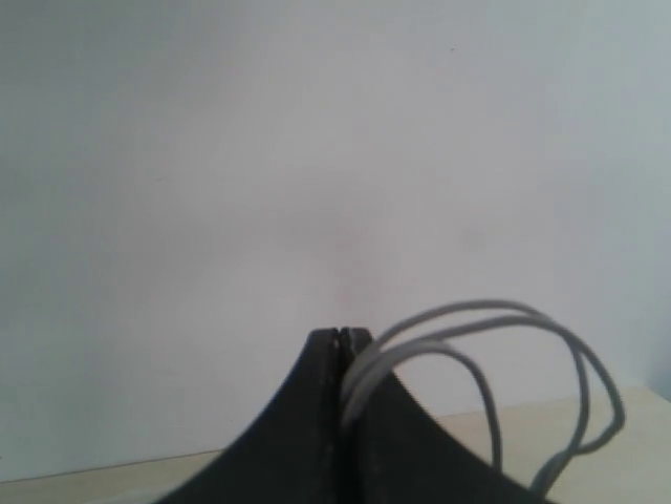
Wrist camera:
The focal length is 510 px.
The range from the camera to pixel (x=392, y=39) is 56.1 cm.
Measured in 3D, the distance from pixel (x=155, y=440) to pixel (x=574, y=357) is 65.7 cm.
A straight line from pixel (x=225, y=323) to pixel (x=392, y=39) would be 37.2 cm long.
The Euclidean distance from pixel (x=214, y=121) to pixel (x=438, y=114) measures 26.2 cm.
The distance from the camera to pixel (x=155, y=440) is 62.7 cm.
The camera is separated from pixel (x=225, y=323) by 60.6 cm.
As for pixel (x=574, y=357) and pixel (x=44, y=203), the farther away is pixel (x=574, y=357).
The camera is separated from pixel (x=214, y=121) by 52.4 cm.
